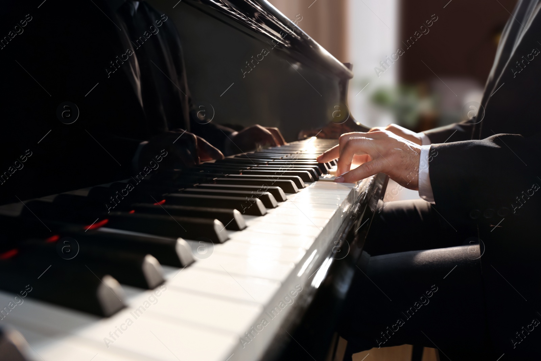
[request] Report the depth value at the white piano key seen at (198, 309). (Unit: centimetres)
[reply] 16.5 centimetres
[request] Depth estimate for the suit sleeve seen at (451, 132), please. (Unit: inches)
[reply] 26.5 inches
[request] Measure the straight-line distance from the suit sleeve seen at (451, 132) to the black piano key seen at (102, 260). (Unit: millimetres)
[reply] 637 millimetres
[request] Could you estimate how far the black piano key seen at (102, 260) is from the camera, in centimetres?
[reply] 19.3 centimetres
